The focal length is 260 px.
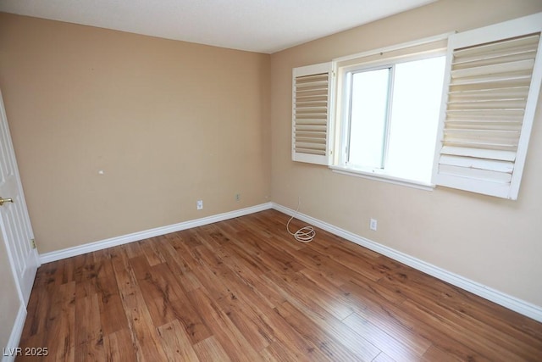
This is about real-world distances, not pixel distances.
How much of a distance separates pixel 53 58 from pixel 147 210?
5.83ft

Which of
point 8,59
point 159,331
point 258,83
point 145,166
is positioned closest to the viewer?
point 159,331

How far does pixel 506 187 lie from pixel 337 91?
6.14ft

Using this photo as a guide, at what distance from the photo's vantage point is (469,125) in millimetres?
2008

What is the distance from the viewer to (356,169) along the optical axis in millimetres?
2953

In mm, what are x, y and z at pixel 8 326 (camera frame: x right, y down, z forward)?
(-1617, 896, 1593)

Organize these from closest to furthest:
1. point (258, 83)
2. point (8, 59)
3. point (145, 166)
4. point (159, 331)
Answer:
point (159, 331)
point (8, 59)
point (145, 166)
point (258, 83)

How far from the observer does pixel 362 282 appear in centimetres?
235

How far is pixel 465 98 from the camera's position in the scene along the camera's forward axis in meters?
2.01

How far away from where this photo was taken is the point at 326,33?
9.58 ft

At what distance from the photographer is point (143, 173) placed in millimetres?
3090

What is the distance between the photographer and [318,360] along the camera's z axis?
1.59 m

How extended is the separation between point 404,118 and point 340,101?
0.78 meters

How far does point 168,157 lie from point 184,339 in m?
2.12

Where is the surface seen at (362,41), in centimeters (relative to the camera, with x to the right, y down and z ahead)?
(94, -144, 268)

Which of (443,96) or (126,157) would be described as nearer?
(443,96)

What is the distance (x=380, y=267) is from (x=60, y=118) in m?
3.49

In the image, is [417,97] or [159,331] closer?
[159,331]

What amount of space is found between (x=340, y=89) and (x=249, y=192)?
1.98 m

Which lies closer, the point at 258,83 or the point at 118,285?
the point at 118,285

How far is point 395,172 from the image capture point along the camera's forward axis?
2723mm

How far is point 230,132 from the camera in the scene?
3695mm

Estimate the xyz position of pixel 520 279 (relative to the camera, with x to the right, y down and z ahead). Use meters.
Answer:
(1.86, 0.73, 1.94)
